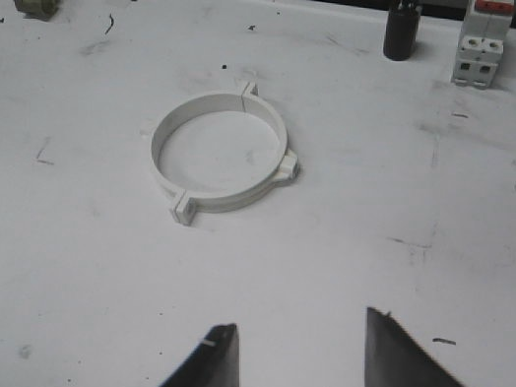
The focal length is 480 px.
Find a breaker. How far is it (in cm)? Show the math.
Pixel: (487, 20)
Endpoints: (460, 35), (503, 47)
Apparent size = √((503 - 460)² + (47 - 35)²) = 45 px
Physical size ≈ 3.8 cm
Distance = focal length · physical size / apparent size = 480 · 3.8 / 45 = 40.5 cm
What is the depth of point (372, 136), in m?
0.435
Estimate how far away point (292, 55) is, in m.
0.495
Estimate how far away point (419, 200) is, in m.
0.397
